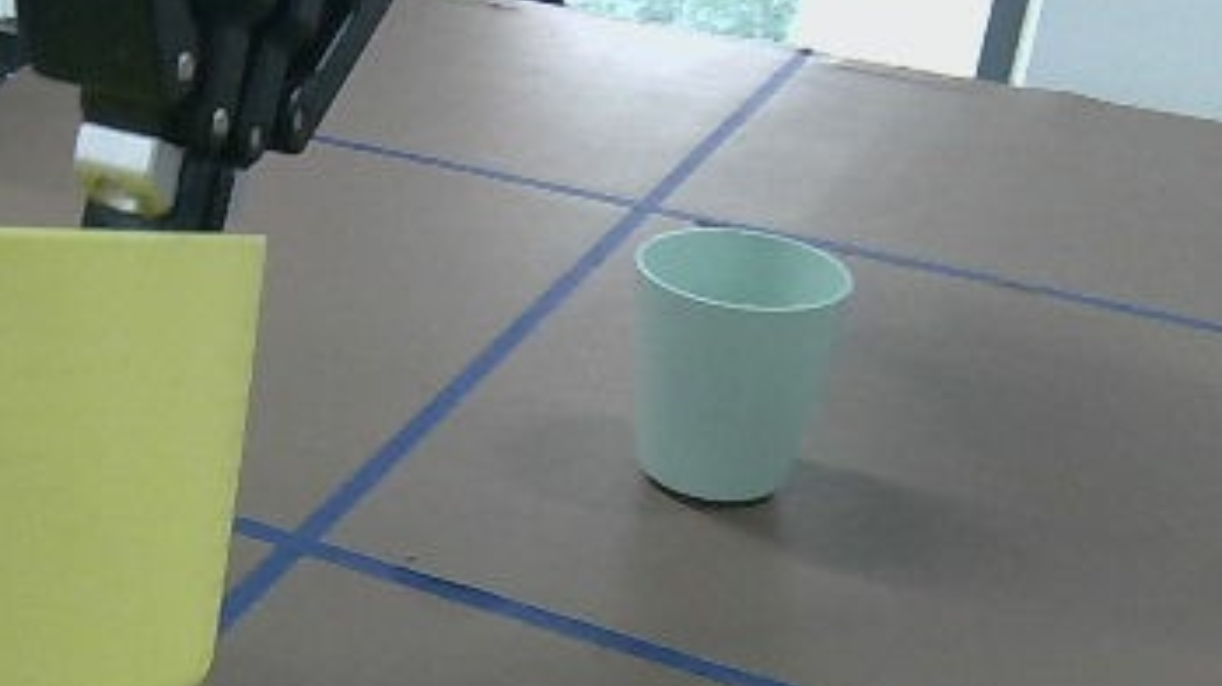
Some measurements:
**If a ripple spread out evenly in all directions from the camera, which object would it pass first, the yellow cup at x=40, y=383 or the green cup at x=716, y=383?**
The yellow cup

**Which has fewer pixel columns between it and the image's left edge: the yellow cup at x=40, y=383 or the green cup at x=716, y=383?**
The yellow cup

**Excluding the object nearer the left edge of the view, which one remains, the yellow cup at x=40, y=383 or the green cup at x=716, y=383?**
The green cup

